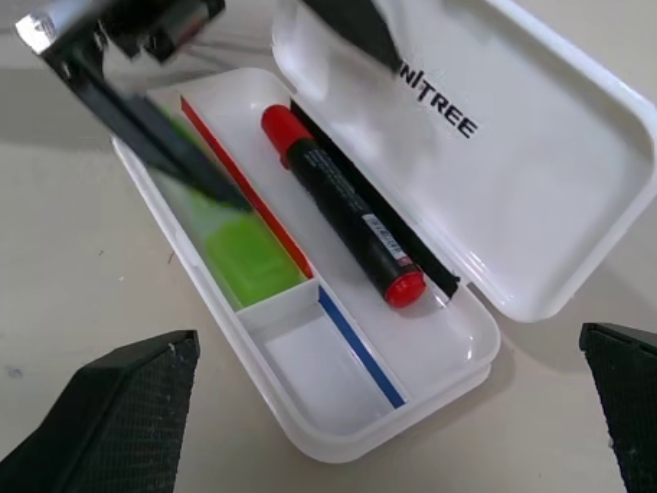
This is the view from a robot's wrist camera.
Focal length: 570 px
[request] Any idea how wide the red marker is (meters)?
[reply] 0.016 metres
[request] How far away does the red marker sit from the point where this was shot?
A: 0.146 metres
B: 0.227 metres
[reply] B
